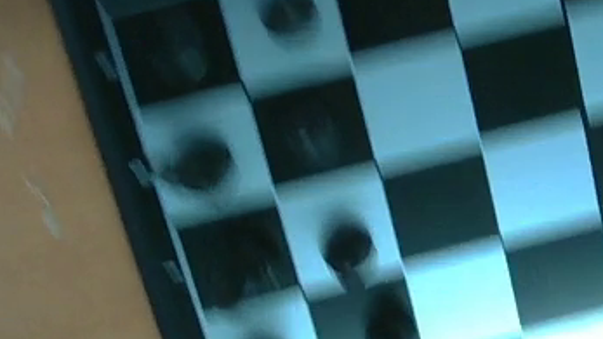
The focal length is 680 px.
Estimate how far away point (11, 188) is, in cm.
21.3
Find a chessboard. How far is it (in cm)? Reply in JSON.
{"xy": [563, 145], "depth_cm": 20.4}
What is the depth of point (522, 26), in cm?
19.7
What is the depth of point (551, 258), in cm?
21.1
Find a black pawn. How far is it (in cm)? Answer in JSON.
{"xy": [289, 11], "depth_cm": 19.1}
